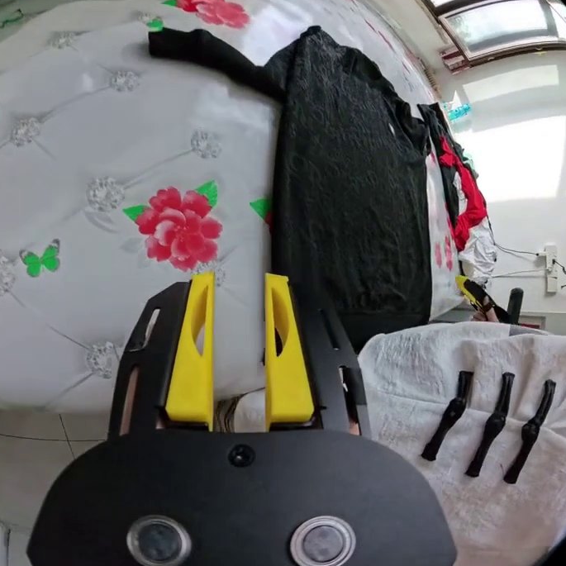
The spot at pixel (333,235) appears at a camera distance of 14.8 inches.
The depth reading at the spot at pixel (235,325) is 10.5 inches.
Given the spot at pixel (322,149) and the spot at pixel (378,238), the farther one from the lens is the spot at pixel (378,238).
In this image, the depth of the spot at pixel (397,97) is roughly 24.1 inches.
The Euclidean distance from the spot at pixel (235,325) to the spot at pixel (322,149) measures 12.9 inches.
